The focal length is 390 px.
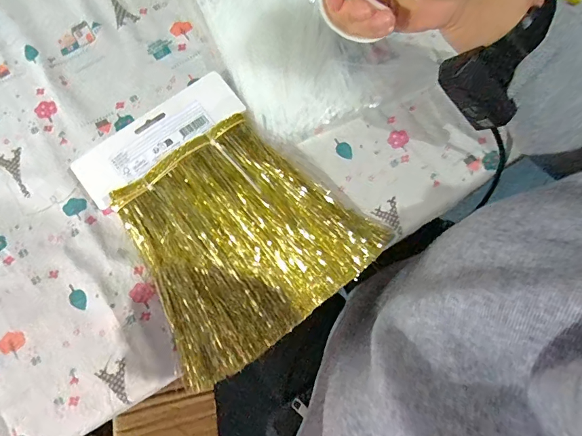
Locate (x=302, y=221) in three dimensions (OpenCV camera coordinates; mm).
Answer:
(10, 3, 343)

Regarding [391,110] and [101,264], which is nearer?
[101,264]

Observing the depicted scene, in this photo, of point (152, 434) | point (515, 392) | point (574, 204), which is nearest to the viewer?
point (515, 392)

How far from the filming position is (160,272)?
1.116 ft

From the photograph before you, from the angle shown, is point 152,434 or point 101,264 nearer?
point 101,264

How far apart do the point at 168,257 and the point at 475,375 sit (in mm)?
247

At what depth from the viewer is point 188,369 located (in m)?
0.329

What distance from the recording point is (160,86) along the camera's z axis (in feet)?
1.302

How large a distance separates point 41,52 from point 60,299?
257 mm

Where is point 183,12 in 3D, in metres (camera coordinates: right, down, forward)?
(-0.115, -0.220, 0.415)

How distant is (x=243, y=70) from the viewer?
0.388m

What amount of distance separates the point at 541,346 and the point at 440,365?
5.4cm

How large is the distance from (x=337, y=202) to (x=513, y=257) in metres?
0.159

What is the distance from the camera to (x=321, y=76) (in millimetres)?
384

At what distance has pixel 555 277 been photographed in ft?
0.668

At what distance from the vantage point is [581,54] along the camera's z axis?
30.2cm

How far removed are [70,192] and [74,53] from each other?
154 mm

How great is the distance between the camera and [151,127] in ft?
1.202

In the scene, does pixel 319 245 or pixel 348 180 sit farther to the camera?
pixel 348 180

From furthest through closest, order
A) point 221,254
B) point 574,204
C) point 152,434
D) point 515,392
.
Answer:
point 152,434, point 221,254, point 574,204, point 515,392

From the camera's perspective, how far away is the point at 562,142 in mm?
333

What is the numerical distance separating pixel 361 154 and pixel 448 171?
0.277 feet

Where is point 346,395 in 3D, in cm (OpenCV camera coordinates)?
(3.7, 12.0, 26.5)
